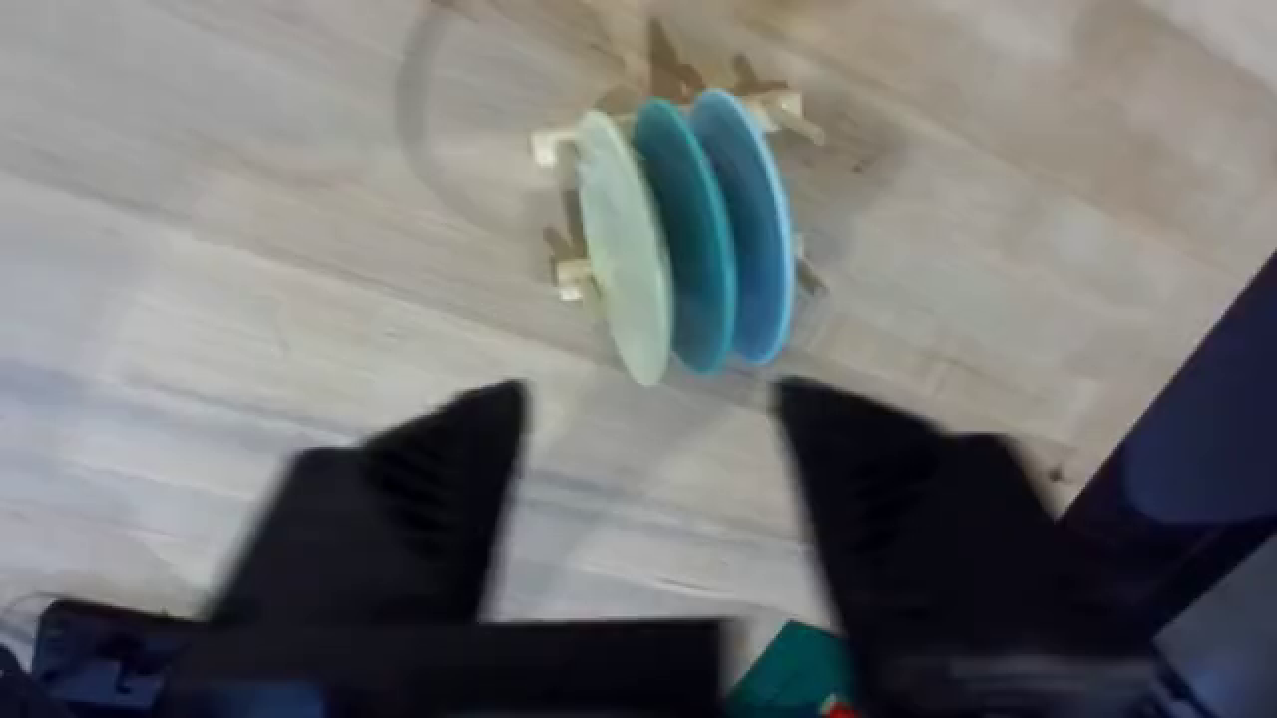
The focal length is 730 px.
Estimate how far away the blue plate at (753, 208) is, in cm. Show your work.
True size ~ 10.3 cm
Edges: (724, 92), (776, 355)
Size in pixels = sqrt((776 - 724)**2 + (355 - 92)**2) = 268 px
Depth = focal length * true size / size in pixels = 730 * 10.3 / 268 = 28.1 cm
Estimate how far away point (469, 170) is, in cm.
34.2
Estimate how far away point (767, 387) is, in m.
0.426
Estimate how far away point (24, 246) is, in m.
0.322
